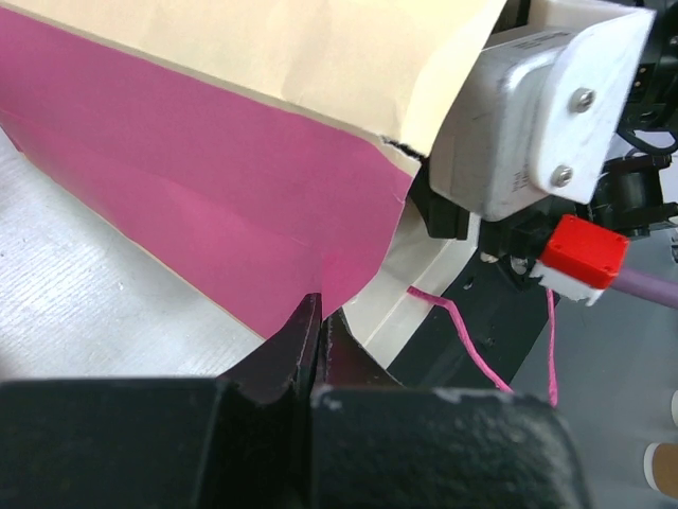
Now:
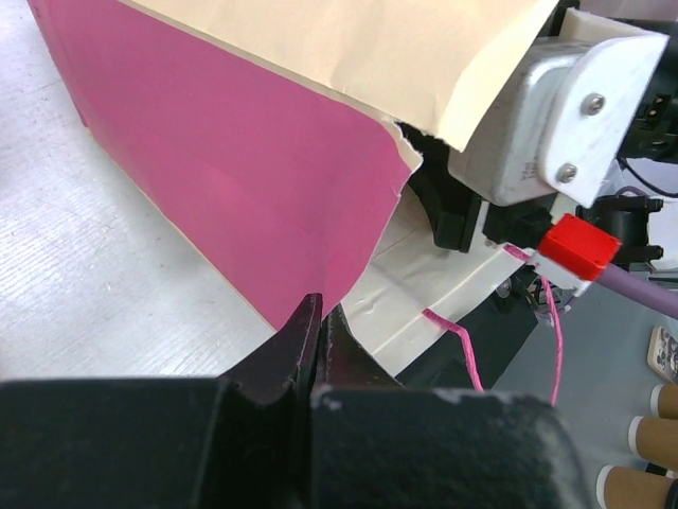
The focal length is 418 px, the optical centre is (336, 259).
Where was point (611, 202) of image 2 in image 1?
[618, 165]
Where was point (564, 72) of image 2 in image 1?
moved
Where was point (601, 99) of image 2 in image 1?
moved
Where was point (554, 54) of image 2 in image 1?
moved
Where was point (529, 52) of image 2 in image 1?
moved
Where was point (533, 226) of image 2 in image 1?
moved
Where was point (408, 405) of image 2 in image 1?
on the gripper
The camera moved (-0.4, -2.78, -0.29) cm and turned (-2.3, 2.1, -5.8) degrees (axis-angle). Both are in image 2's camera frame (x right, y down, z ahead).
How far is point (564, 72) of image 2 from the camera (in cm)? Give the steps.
Same point in image 1: it moved, so can't triangulate
Depth by eye ≈ 10.4 cm
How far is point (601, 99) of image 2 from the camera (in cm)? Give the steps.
Same point in image 1: it moved, so can't triangulate
Depth by eye ≈ 10.8 cm
